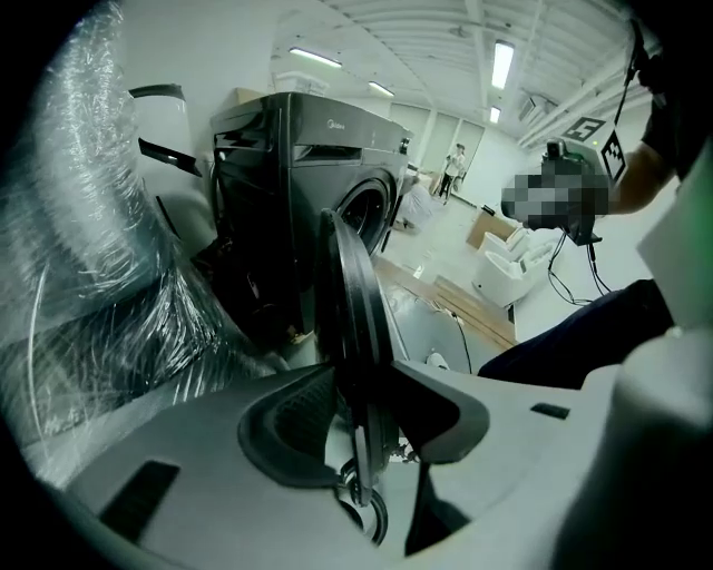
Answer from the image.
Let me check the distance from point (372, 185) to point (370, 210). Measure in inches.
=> About 9.1 in
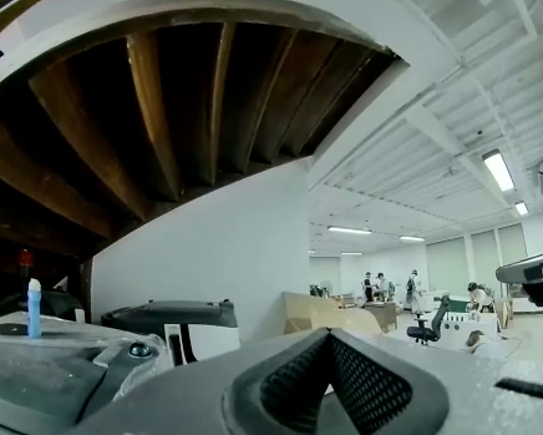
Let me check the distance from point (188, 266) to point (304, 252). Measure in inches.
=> About 38.0 in
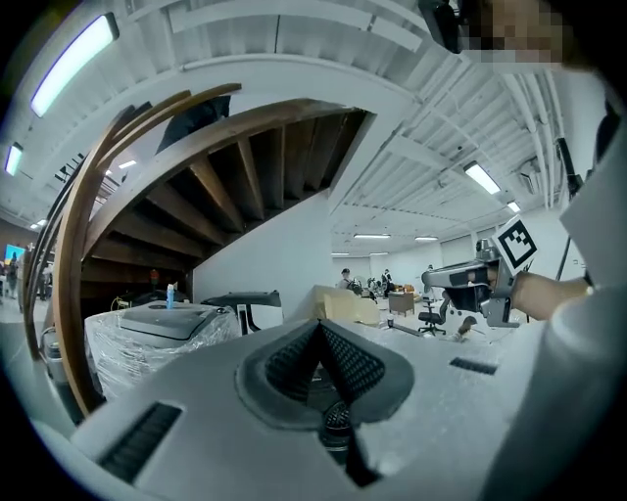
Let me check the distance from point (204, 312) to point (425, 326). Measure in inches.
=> About 161.2 in
